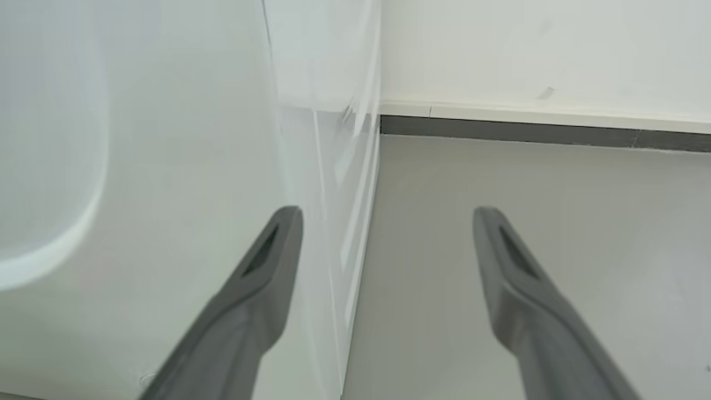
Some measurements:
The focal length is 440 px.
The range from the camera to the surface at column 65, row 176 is 25.2 cm.
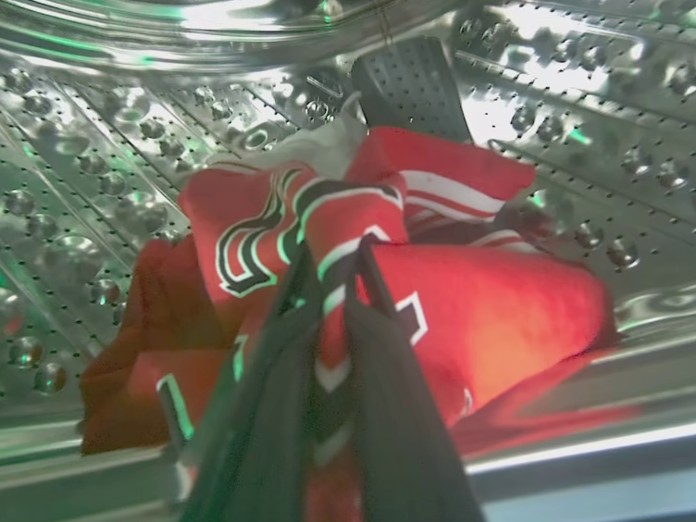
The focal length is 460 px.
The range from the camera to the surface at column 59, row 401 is 20.1 cm.
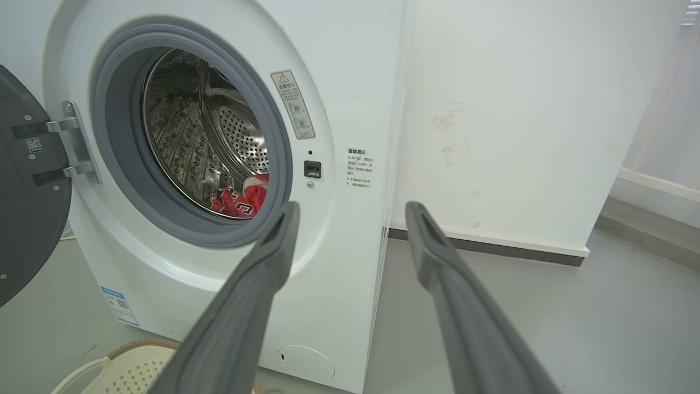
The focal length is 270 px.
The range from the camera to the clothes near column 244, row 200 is 57.0 cm.
